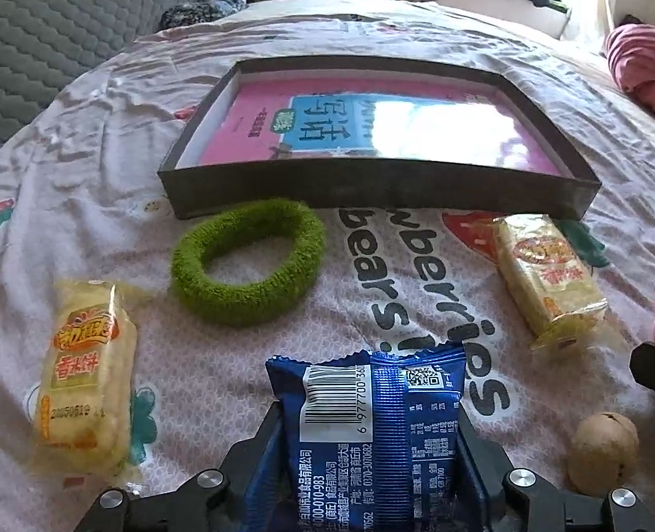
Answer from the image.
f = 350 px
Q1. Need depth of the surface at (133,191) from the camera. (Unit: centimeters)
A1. 23.8 cm.

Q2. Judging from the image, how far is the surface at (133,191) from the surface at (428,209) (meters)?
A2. 0.214 m.

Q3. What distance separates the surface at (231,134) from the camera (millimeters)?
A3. 279 mm.

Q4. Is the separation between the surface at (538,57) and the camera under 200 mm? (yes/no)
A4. No.

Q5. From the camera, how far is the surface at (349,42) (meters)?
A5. 0.453 m.

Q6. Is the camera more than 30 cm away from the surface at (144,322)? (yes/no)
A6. No.

